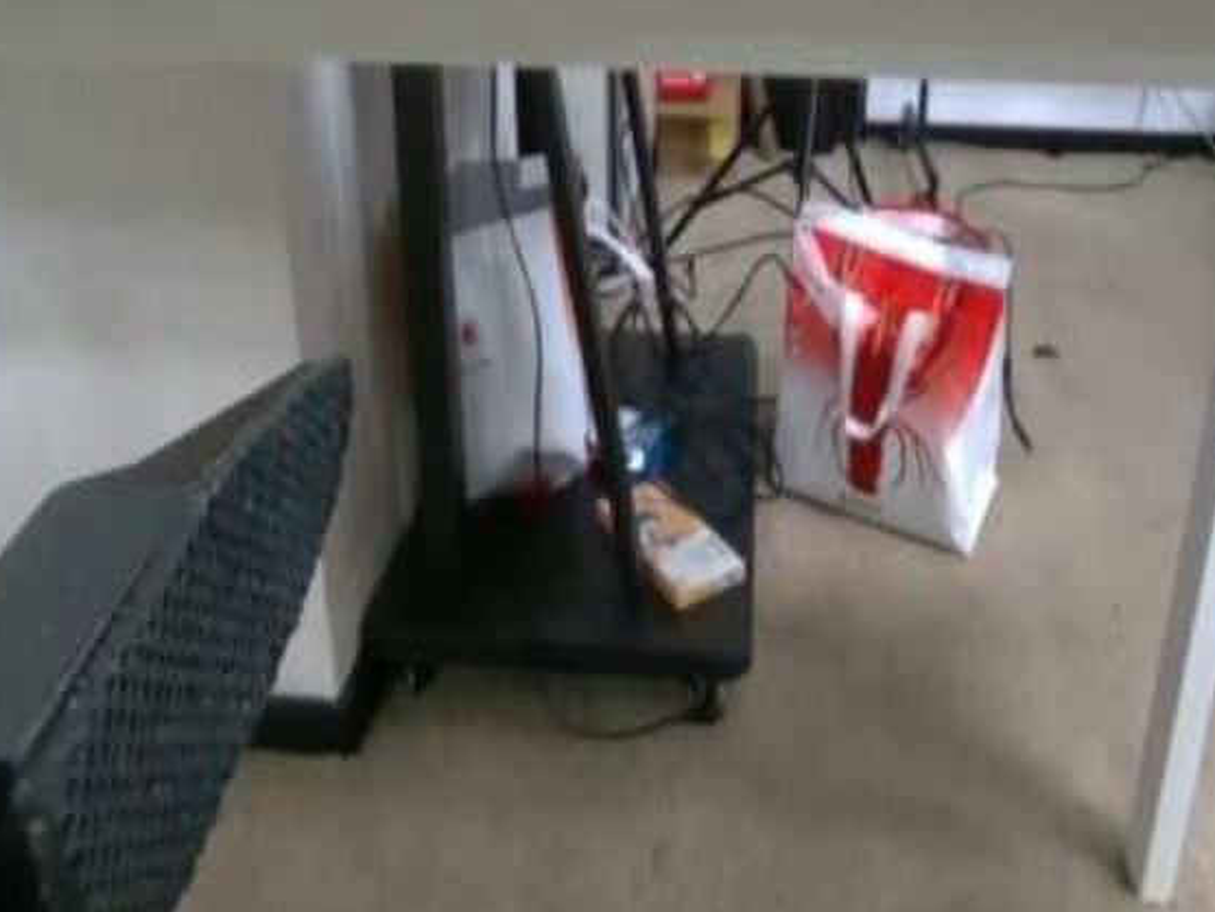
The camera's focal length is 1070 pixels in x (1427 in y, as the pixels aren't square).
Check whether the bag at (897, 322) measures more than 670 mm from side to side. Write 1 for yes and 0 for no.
0
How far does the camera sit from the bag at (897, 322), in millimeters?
1328
